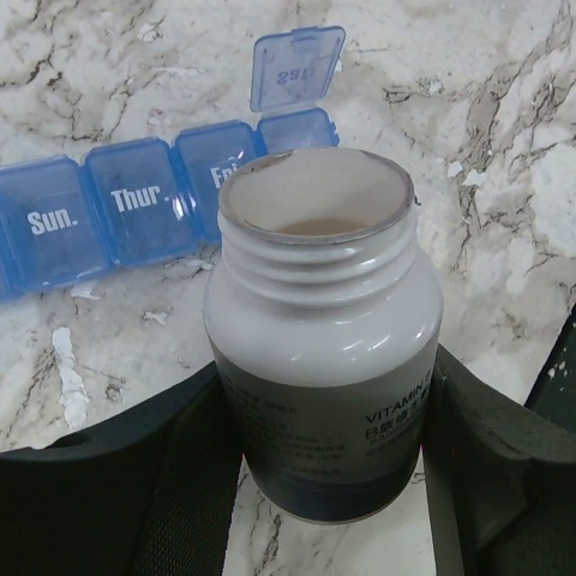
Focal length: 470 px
Operator: Set the gripper width for the bottle: how wide is it? (Unit: inches) Leave out the unit.
Robot: 1.8
Operator: What depth would a depth sensor at the camera report for the bottle? (Unit: inches) Leave out the unit.
Robot: 3.1
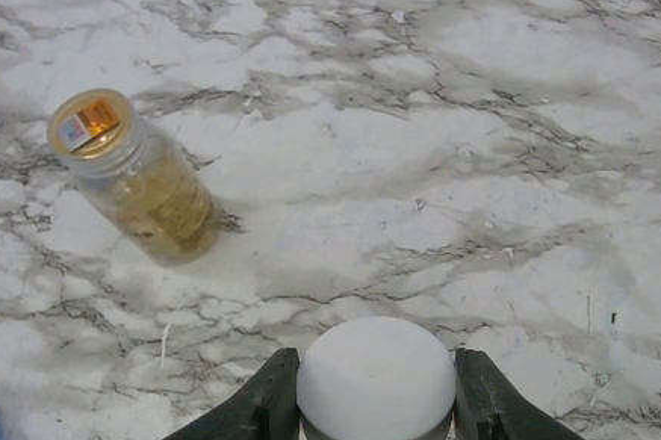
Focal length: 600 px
Operator: Set the gripper width for the lid at [91, 123]: how wide is it? (Unit: inches) Leave out the unit.
Robot: 1.5
Operator: What depth would a depth sensor at the camera report for the lid at [91, 123]? (Unit: inches) Leave out the unit.
Robot: 10.2
